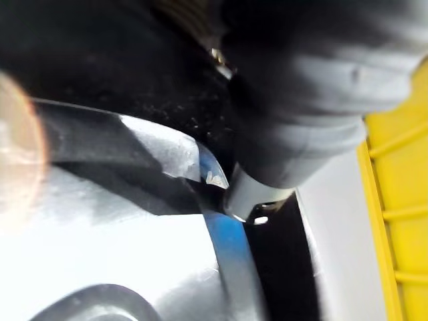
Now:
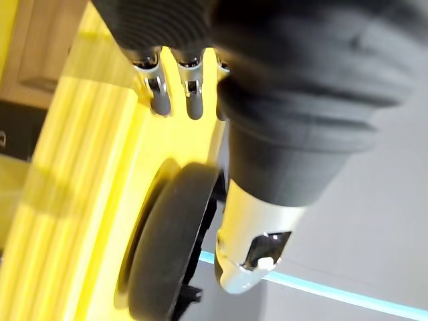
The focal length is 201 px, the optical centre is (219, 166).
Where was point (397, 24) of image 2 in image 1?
moved
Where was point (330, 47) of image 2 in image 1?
moved
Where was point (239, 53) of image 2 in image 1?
on the gripper
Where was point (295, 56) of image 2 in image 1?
on the gripper
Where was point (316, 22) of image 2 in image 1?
on the gripper
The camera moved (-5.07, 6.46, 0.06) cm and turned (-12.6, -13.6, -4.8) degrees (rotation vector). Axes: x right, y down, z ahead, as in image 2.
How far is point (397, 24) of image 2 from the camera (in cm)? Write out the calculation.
Same point in image 1: it moved, so can't triangulate
Estimated depth ≈ 4.1 cm
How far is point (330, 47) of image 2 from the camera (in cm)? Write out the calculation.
Same point in image 1: it moved, so can't triangulate
Estimated depth ≈ 4.3 cm
